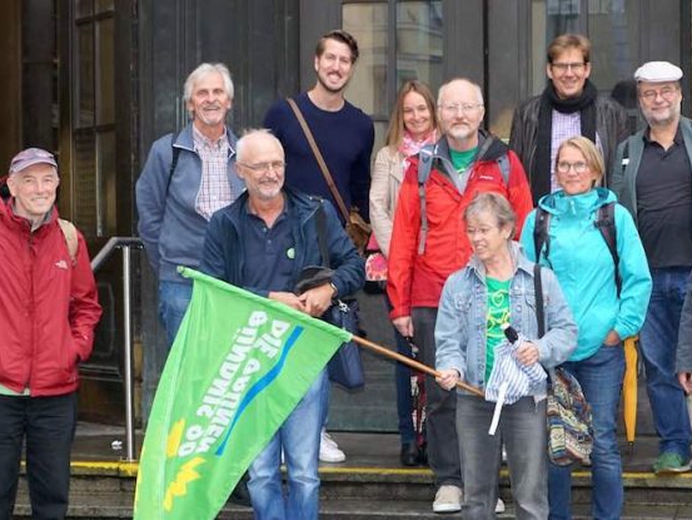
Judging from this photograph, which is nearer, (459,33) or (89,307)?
(89,307)

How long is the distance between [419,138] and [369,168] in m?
0.37

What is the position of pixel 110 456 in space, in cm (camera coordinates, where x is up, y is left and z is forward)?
(-99, 119, 904)

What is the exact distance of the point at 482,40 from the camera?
9.54 metres

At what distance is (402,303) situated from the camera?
25.3 feet

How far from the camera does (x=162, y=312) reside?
8.09 metres

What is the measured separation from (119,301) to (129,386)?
5.28 feet

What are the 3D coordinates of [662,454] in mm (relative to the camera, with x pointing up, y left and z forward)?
(-895, -1461, 8202)

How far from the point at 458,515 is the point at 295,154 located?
1.82m

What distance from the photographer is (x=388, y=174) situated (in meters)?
8.23

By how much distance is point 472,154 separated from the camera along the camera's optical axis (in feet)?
25.3

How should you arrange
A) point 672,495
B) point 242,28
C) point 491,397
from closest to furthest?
1. point 491,397
2. point 672,495
3. point 242,28

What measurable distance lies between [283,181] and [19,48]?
438 centimetres

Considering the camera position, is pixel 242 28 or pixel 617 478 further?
pixel 242 28

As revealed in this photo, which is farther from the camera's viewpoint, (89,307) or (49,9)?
(49,9)

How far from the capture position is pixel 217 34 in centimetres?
969

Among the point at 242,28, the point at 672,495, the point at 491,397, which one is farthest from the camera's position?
the point at 242,28

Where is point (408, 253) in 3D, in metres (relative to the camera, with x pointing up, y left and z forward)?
(0.03, -0.27, 7.72)

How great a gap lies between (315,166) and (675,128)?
5.41ft

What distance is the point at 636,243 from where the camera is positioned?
285 inches

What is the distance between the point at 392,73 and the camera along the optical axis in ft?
31.6

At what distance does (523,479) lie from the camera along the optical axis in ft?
22.9

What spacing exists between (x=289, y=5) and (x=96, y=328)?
7.45 feet
